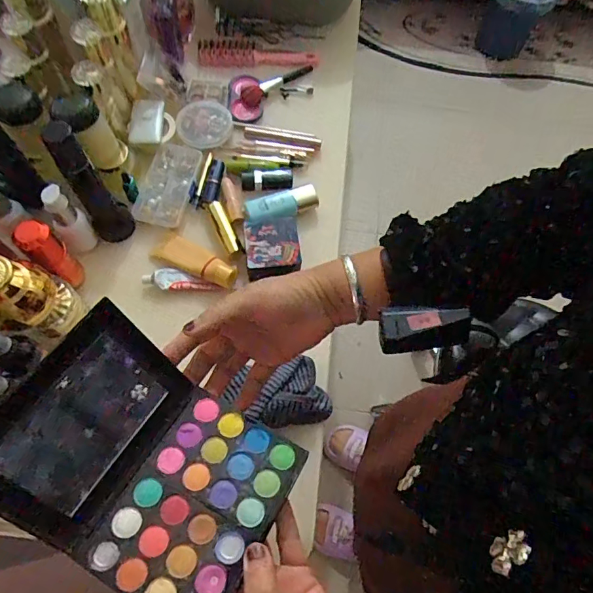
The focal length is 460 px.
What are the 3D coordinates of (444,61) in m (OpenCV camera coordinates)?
(0.595, -0.941, 1.834)

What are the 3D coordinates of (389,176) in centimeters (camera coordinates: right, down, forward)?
(36.4, -46.8, 178.4)

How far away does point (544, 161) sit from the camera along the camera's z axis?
200.0 cm

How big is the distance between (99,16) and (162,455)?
505 millimetres

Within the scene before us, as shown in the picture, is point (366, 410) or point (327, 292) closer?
point (327, 292)

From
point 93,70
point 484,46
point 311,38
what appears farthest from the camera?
point 484,46

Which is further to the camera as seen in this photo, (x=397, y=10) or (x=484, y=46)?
(x=484, y=46)

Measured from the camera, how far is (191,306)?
594 millimetres

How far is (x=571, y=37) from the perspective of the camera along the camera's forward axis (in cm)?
185.5

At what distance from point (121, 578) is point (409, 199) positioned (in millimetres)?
1776

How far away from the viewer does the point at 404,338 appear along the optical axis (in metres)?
0.354

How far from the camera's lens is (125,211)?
60.0cm

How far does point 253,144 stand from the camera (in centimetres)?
67.0

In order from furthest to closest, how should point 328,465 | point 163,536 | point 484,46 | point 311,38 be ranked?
1. point 484,46
2. point 328,465
3. point 311,38
4. point 163,536

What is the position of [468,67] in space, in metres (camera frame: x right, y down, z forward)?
(0.702, -0.931, 1.861)

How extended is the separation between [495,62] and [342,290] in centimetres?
199.5

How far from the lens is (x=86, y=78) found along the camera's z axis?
53.9 cm

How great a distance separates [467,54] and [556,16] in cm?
33.8

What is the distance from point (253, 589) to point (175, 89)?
0.646 metres

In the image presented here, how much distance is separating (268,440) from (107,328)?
148 mm

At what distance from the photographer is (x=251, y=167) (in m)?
0.647

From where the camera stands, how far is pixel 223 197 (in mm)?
636

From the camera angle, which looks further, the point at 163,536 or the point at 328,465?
the point at 328,465
